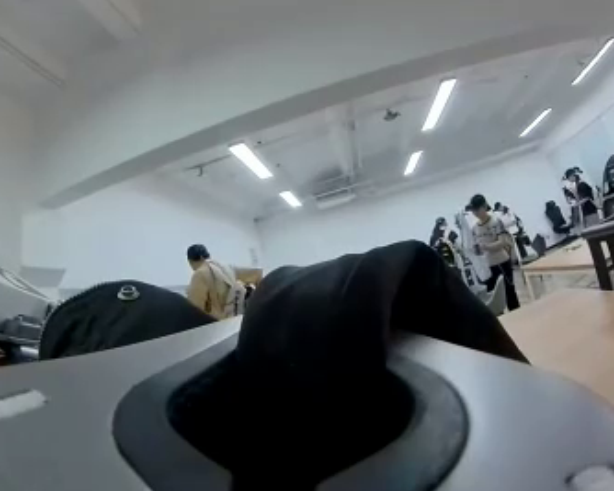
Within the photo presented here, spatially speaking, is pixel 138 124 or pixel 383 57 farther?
pixel 138 124

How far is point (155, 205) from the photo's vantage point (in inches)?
132.51

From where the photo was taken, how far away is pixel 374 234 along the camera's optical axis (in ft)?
18.605

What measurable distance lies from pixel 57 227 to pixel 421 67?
311.0 cm

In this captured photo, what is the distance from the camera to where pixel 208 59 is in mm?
1458

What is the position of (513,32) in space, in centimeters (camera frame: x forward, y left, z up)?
(111.1, -126.2, 117.2)

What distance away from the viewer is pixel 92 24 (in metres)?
1.402

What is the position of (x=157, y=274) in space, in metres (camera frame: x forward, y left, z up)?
(3.205, 1.800, -0.416)

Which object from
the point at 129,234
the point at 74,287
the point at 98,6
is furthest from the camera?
the point at 129,234

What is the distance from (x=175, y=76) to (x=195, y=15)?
54.6cm

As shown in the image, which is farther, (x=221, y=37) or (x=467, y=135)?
(x=467, y=135)

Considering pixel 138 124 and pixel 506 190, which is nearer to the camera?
pixel 138 124

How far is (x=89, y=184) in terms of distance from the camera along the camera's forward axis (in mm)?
1702

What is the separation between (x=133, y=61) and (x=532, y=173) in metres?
7.351

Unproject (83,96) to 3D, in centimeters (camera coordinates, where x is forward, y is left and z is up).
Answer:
(168.0, 186.1, 112.1)

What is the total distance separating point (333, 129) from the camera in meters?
3.969

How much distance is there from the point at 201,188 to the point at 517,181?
6518 mm

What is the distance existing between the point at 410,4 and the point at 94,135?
237.1 cm

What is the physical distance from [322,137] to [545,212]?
522.8 cm

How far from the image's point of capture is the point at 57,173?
170.7 centimetres

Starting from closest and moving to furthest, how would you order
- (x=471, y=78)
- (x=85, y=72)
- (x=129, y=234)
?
(x=85, y=72)
(x=129, y=234)
(x=471, y=78)

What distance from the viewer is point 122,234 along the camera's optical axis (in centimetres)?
277.8

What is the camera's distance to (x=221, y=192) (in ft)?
16.021
